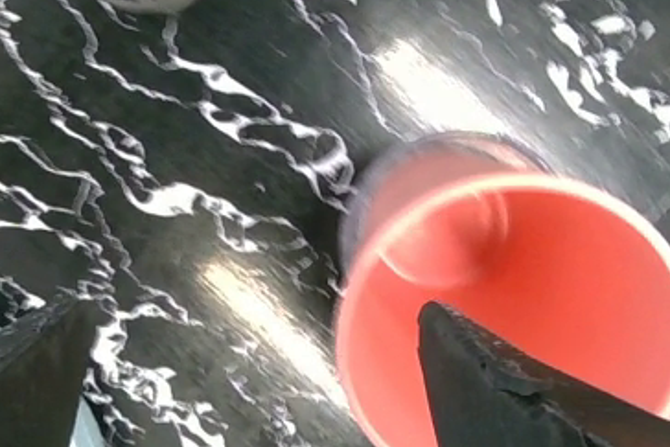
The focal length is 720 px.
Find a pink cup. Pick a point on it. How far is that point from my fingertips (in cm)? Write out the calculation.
Where the fingertips would meet: pixel (254, 315), depth ~ 14.9 cm
Pink cup: pixel (459, 223), depth ~ 33.0 cm
Ahead = object depth - fingertip depth = 33.0 - 14.9 = 18.1 cm
Right of the fingertips ~ 9.2 cm
Down from the fingertips ~ -1.9 cm
Distance = sqrt(ahead**2 + right**2 + down**2) = sqrt(18.1**2 + 9.2**2 + (-1.9)**2) = 20.4 cm
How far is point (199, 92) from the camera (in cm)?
34.5
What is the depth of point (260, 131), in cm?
34.5
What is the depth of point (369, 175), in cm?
34.4
